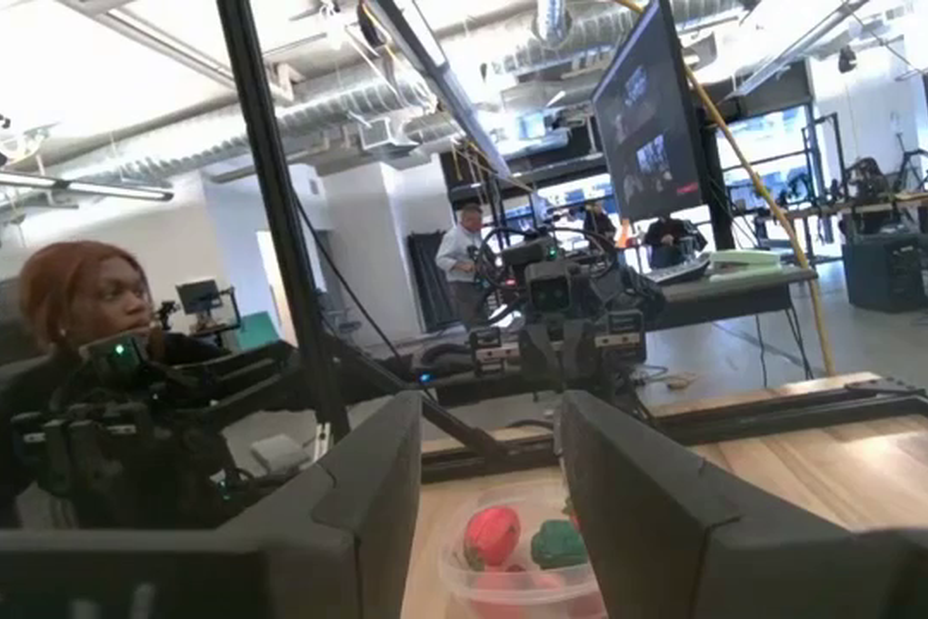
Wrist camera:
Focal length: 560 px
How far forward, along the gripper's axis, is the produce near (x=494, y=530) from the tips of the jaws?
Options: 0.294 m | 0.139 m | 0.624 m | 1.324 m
0.294 m
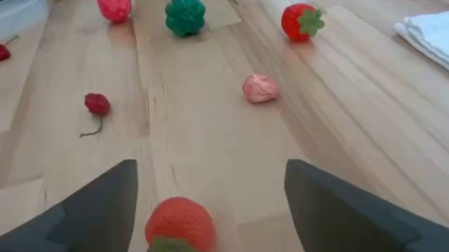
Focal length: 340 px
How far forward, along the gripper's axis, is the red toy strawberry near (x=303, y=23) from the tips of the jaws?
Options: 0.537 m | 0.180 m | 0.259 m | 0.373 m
0.259 m
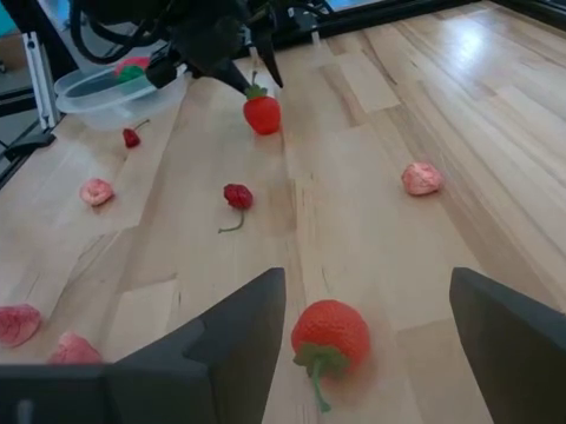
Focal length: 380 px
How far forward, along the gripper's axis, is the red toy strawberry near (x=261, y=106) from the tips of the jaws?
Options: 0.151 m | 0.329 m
0.329 m
